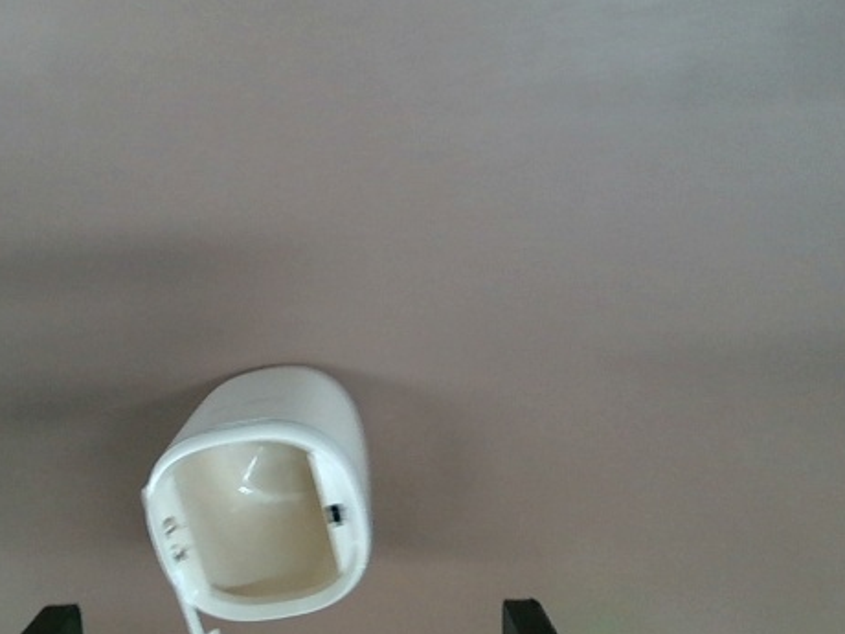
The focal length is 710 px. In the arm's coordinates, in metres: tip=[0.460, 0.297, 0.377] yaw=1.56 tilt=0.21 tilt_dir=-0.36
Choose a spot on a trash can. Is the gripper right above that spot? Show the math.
Trash can: at (281, 414)
Where the gripper would land: (369, 259)
Offset right in the picture ≈ -0.048 m
Offset up in the picture ≈ -0.072 m
Picture right, in the arm's axes = (cos(yaw), sin(yaw)) = (cos(1.56), sin(1.56)) = (0.011, 1.000)
Picture up, in the arm's axes = (-sin(yaw), cos(yaw)) = (-1.000, 0.011)
Move = offset right × picture right + offset up × picture up = -0.048 × (0.011, 1.000) + (-0.072) × (-1.000, 0.011) = (0.071, -0.049) m
New position = tip + move = (0.460, 0.297) + (0.071, -0.049) = (0.531, 0.248) m
Distance to move = √(0.071² + (-0.049)²) = 0.086 m
Lined up (within 0.02 m)? 0.086 ≥ 0.02, so no
